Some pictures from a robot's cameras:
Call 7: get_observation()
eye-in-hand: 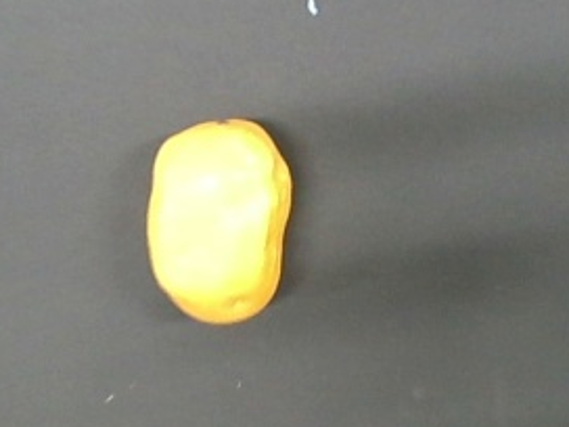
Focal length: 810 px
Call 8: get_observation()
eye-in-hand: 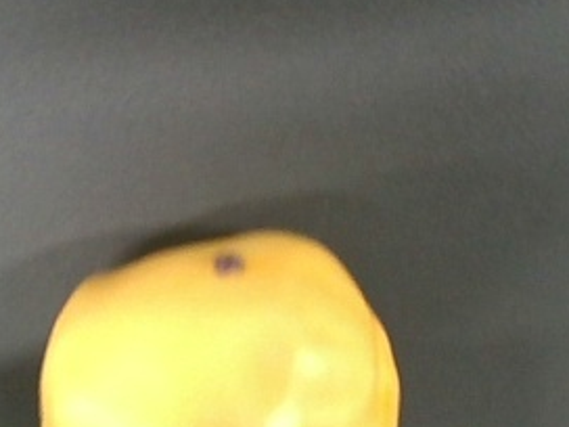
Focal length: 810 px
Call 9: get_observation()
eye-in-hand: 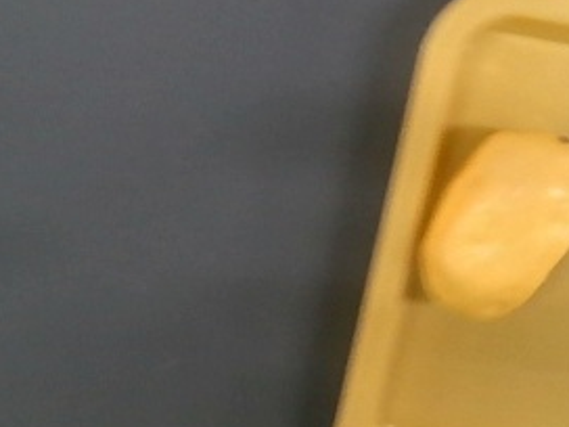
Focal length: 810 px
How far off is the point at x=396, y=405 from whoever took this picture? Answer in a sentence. In this image, the depth of the point at x=396, y=405 is roughly 42.0 cm.
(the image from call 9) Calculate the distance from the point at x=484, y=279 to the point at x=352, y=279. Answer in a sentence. From the point at x=484, y=279 to the point at x=352, y=279 it is 7.6 cm.
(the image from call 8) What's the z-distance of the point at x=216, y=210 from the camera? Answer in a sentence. The range from the camera to the point at x=216, y=210 is 15.1 cm.
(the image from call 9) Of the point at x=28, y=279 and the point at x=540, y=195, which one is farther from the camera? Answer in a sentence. From the camera's viewpoint, the farther of the point at x=540, y=195 and the point at x=28, y=279 is the point at x=28, y=279.
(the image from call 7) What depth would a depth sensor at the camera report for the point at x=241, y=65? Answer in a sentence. The camera sees the point at x=241, y=65 at a depth of 37.2 cm.
